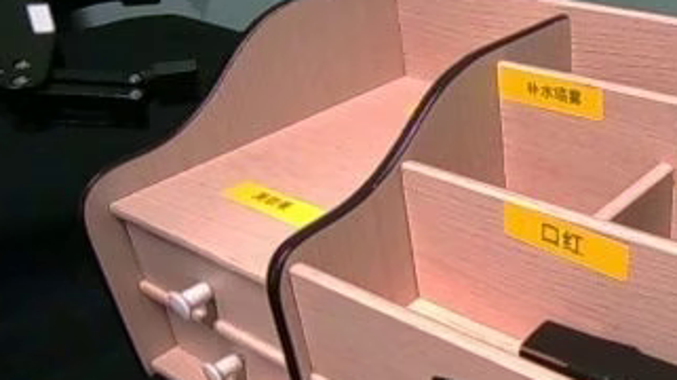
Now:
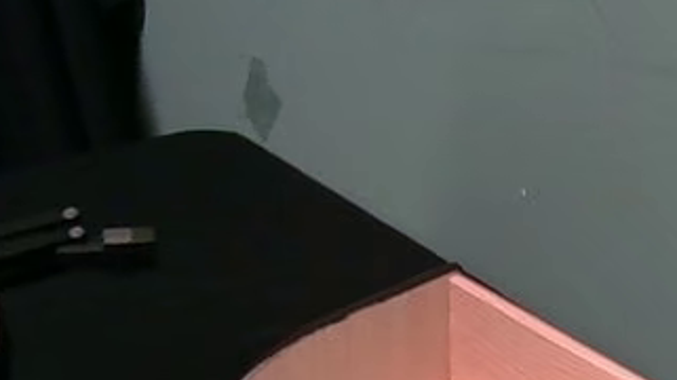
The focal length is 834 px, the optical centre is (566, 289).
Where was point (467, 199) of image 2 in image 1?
hidden
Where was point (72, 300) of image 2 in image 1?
[65, 131]
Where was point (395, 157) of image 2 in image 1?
out of view
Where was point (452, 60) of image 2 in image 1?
out of view
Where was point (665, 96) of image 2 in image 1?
out of view
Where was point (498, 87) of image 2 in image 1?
out of view
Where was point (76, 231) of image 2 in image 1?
out of view
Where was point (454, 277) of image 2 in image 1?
out of view
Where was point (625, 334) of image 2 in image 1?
hidden
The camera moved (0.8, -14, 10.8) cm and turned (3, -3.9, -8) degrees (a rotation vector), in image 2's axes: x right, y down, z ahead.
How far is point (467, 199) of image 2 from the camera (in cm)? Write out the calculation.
Match in image 1: hidden, so can't triangulate
Estimated depth ~ 57.6 cm
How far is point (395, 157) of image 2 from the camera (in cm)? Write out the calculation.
Match in image 1: out of view, so can't triangulate
Estimated depth ~ 62.0 cm
